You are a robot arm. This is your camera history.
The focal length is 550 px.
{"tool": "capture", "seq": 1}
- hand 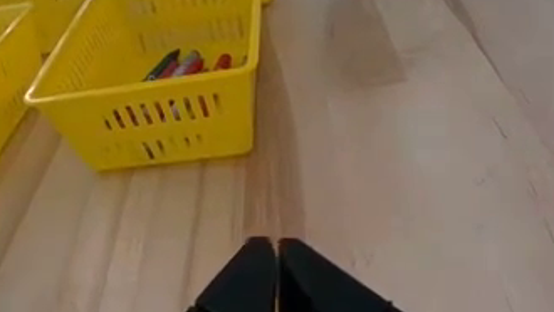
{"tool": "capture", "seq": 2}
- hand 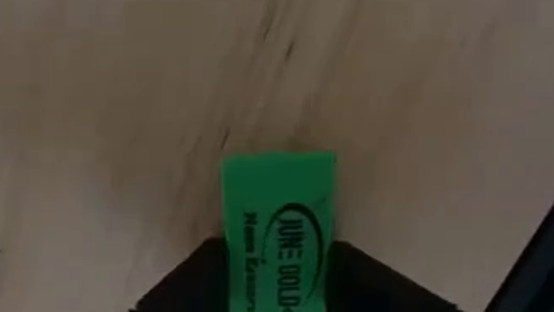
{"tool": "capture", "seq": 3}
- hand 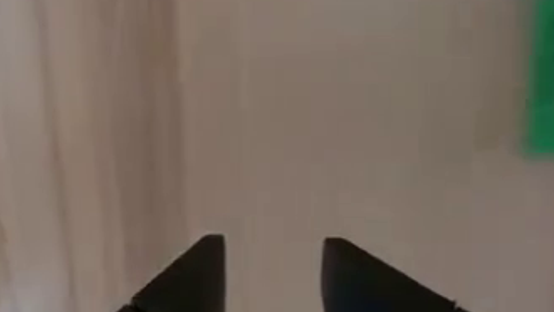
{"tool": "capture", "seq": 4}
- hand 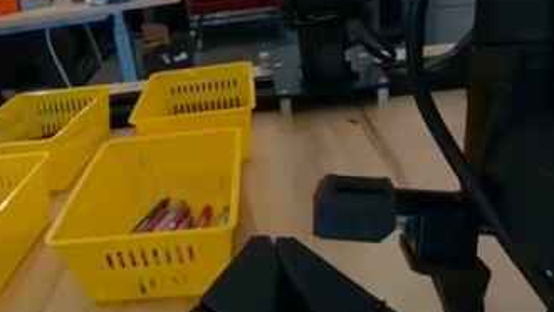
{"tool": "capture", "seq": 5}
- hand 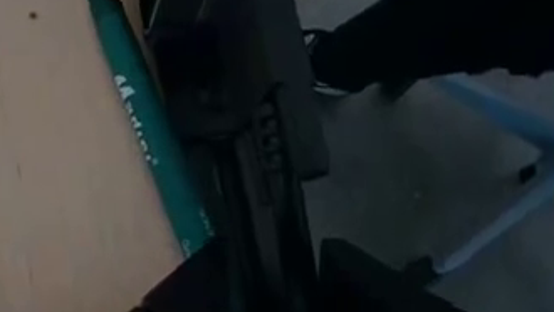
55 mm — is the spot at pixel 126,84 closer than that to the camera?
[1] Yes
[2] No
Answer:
[2]
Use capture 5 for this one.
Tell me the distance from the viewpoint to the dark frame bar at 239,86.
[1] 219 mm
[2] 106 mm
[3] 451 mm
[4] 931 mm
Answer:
[2]
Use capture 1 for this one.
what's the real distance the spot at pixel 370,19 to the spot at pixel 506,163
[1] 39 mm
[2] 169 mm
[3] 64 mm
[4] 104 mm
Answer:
[2]
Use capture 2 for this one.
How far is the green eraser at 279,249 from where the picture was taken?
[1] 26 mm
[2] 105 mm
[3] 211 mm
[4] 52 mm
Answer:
[2]
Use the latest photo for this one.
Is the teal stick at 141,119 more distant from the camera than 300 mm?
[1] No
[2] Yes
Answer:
[1]
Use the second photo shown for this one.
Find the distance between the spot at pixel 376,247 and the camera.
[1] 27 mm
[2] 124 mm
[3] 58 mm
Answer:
[2]
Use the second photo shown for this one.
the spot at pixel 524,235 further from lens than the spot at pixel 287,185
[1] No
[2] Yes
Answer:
[2]
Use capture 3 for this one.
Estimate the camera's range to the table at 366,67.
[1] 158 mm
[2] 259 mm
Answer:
[1]
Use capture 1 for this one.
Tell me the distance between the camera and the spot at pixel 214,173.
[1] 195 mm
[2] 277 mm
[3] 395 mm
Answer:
[2]
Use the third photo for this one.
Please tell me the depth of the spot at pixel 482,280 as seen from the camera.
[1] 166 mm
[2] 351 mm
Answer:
[1]
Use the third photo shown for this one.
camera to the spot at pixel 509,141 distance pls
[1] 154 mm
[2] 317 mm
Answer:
[1]
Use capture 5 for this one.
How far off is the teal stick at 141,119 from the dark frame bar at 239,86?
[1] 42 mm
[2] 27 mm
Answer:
[2]
